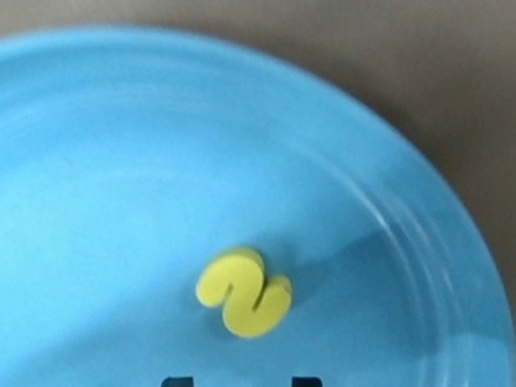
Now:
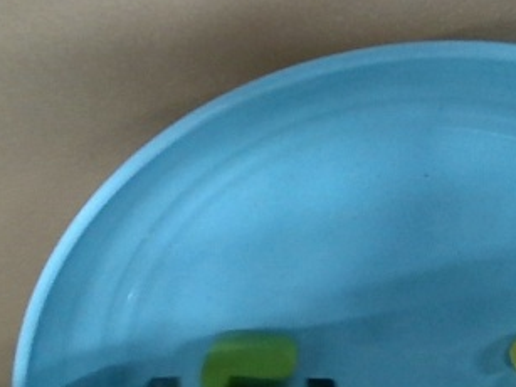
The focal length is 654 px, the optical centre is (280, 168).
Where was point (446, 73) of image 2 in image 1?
[15, 74]
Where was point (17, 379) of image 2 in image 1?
out of view
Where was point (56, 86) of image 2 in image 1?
out of view
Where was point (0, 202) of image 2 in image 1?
out of view
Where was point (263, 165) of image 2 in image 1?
out of view
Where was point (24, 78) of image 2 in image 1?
out of view
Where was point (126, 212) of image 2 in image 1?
out of view
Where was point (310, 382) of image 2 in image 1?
on the gripper
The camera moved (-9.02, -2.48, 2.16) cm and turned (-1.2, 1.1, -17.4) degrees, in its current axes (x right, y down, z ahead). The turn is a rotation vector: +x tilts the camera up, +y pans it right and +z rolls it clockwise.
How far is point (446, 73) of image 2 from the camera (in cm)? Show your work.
Same point in image 1: (15, 74)
Lens distortion: small
Without the rotation = (15, 74) rotated by (1.2, -1.1, 17.4) degrees = (42, -18)
Shift in x = 42 − 446 = -404 px
Pixels from centre = 42 − 280 = -238 px
Depth = (focal length × move right − pixels from centre × move ahead) ÷ shift = (654 × (-9.02) − (-238) × 2.16) ÷ (-404) = (-5899.08 − (-514.08)) ÷ (-404) = -5385 ÷ (-404) = 13.3 cm
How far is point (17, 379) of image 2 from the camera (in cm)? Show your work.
Same point in image 1: out of view, so can't triangulate
Estimated depth ≈ 14.9 cm
